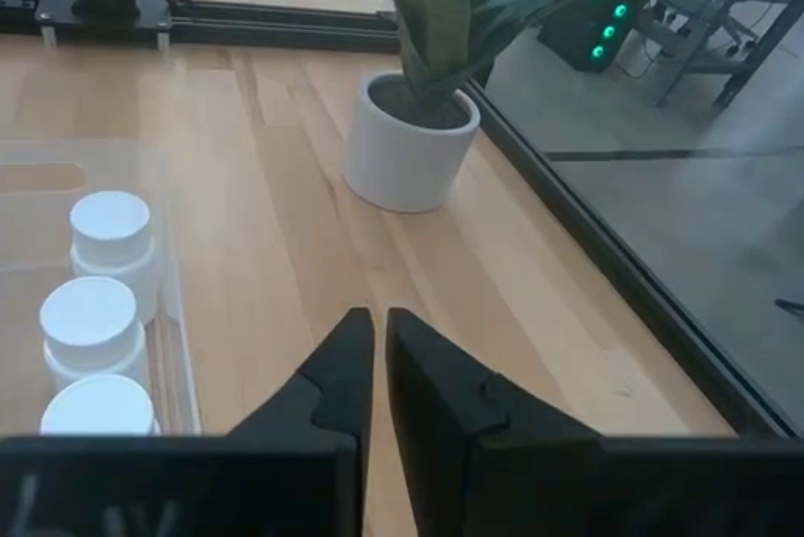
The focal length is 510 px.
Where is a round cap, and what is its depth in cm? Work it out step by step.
Pixel: (104, 406)
Edges: (49, 404), (150, 404)
Size in the image = 150 - 49 = 101 px
Real size: about 3.3 cm
Depth = focal length * real size / size in the image = 510 * 3.3 / 101 = 16.7 cm
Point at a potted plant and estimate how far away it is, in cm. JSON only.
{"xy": [465, 11], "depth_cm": 27.4}
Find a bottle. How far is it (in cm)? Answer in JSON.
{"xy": [93, 331], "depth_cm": 19.5}
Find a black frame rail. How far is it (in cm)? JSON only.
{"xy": [215, 22], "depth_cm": 55.1}
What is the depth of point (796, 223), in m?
2.472
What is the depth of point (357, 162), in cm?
39.1
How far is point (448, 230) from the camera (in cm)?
39.0
